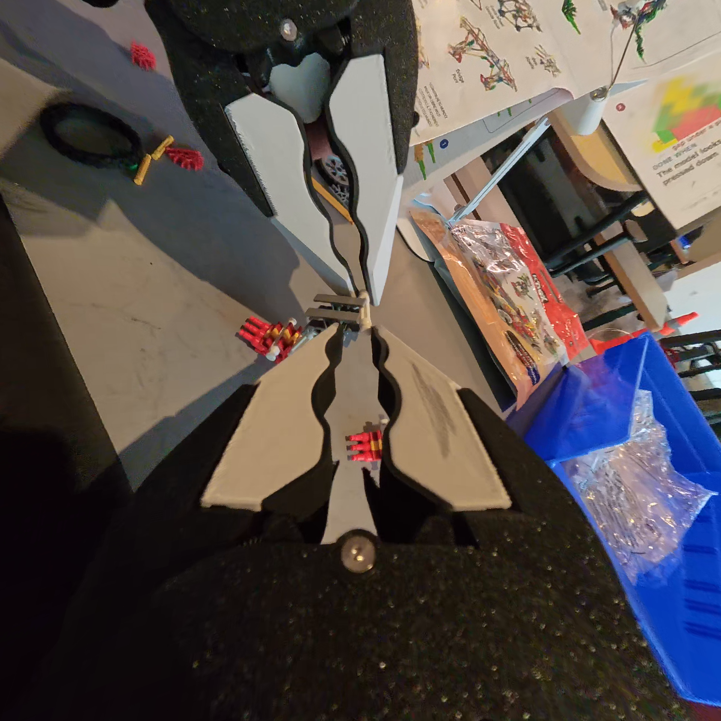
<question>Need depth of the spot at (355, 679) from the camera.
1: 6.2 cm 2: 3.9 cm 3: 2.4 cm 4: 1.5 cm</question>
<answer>2</answer>
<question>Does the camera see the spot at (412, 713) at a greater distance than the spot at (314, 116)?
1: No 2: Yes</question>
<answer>1</answer>
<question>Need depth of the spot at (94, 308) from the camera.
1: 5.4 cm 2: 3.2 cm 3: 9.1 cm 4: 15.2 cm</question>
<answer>4</answer>
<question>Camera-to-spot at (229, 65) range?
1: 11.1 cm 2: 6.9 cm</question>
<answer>1</answer>
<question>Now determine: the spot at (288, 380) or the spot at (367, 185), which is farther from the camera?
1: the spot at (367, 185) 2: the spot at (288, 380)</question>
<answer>1</answer>
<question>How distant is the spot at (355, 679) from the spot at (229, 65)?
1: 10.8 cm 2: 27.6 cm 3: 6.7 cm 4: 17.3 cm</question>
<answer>4</answer>
